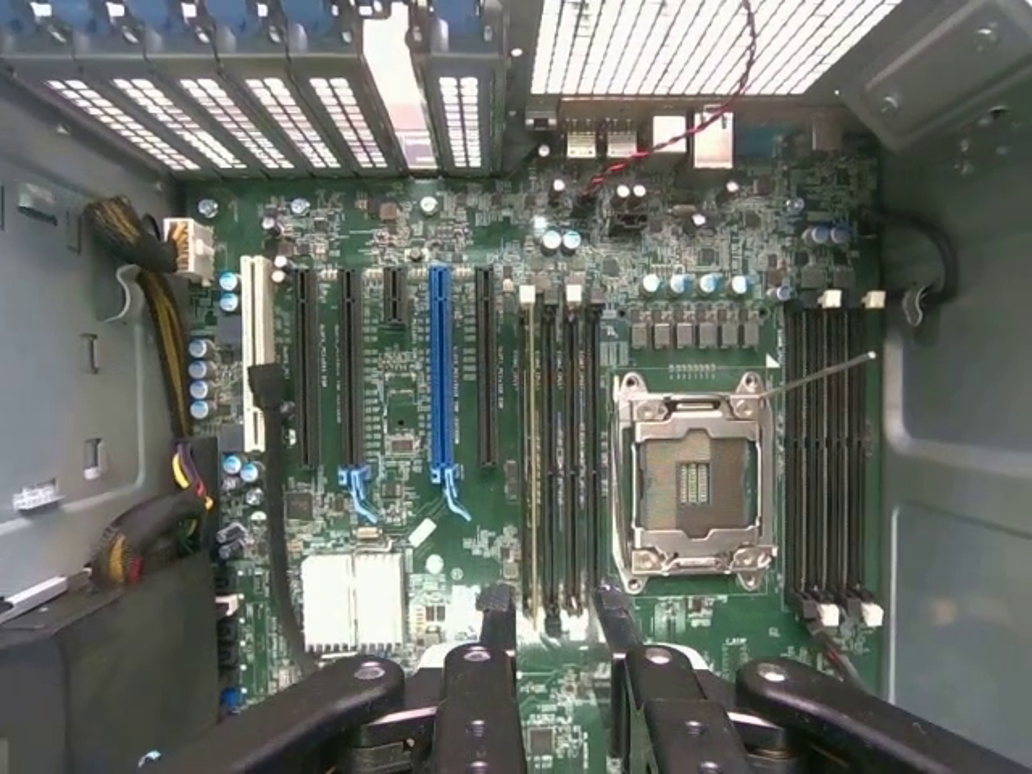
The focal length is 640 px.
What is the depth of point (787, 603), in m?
0.300
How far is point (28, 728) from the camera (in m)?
0.169
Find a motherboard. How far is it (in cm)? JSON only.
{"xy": [539, 362], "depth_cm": 29.4}
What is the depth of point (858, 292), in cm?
28.3
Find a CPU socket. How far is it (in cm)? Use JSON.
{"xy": [694, 455], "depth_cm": 29.6}
